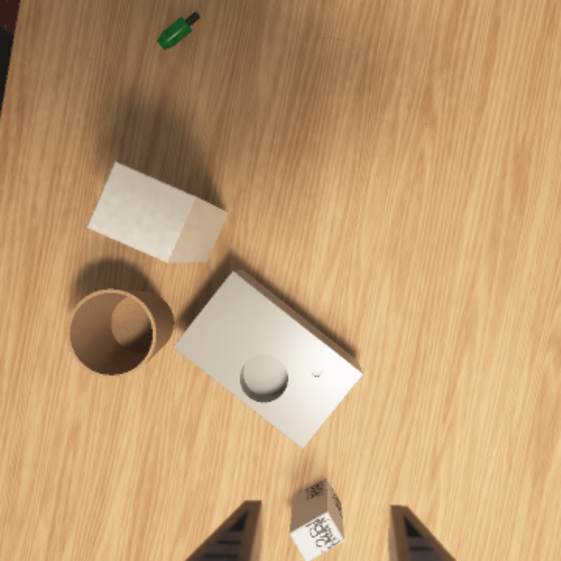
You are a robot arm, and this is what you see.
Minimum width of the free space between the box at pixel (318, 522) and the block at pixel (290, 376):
4.1 cm
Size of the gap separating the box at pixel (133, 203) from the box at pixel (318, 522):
18.9 cm
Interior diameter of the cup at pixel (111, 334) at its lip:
5.4 cm
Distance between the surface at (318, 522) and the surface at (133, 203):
23.8 cm
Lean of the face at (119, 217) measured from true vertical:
90 deg
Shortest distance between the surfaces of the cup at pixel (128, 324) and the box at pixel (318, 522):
14.8 cm
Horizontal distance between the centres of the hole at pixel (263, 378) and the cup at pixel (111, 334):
10.2 cm
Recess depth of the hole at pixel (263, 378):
2.1 cm
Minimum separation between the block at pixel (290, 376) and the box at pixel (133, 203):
2.4 cm
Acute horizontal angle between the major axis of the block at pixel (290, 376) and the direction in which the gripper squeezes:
37 deg
